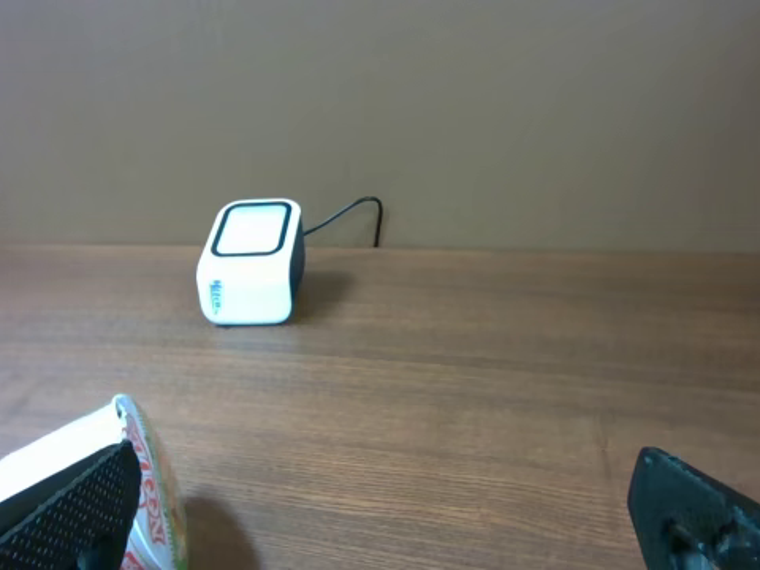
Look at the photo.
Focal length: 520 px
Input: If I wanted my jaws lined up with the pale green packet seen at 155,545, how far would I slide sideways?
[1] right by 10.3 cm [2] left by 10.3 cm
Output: [2]
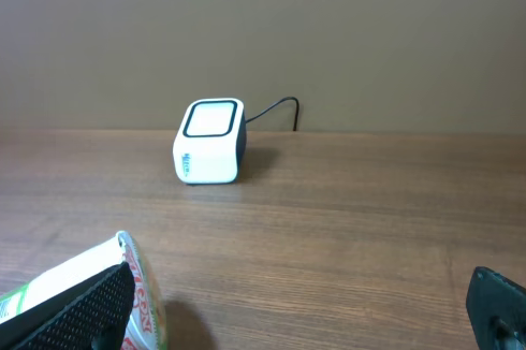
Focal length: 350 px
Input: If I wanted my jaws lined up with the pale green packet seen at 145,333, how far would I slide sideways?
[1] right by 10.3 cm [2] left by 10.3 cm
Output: [2]
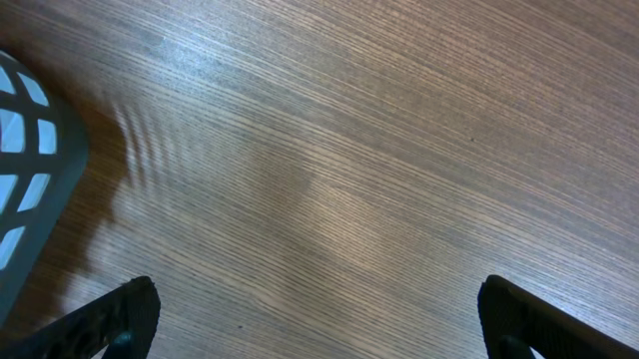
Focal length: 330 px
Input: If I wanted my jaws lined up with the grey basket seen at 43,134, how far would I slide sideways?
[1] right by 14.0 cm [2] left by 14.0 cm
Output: [2]
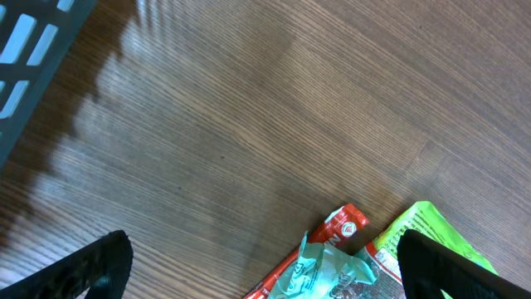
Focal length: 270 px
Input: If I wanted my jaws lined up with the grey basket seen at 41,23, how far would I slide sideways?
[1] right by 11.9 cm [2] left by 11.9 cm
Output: [2]
